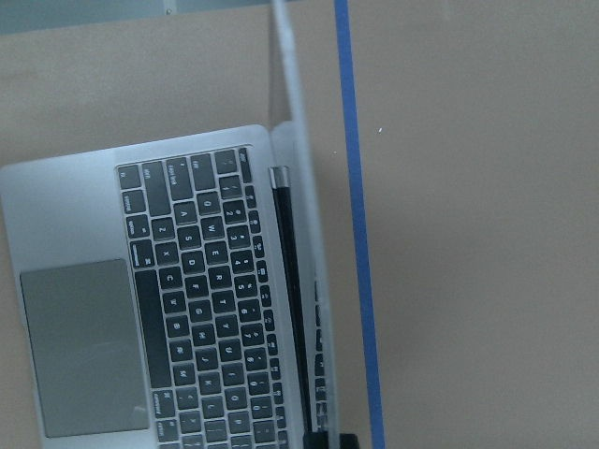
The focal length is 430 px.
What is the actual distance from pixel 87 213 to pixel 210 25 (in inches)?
6.79

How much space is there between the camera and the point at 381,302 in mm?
341

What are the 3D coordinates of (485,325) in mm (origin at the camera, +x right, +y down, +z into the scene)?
(145, 77, 339)

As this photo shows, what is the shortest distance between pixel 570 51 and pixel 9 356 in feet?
1.610

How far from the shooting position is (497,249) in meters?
0.336

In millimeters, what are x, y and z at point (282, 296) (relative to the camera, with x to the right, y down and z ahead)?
(-13, 54, 329)

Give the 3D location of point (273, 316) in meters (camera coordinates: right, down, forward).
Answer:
(-0.020, 0.068, 0.329)

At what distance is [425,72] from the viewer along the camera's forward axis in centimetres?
33.2

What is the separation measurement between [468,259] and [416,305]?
5.4cm

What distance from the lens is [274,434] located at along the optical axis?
1.093 ft

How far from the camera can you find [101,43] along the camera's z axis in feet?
1.101

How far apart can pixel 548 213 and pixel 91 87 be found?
0.366m

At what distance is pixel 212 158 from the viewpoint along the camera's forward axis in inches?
12.79

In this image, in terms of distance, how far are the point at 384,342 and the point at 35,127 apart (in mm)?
321

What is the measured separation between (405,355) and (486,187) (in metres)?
0.145

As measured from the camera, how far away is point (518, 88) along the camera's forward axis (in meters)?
0.330

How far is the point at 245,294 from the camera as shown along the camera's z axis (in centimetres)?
32.6

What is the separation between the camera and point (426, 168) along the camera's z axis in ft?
1.101
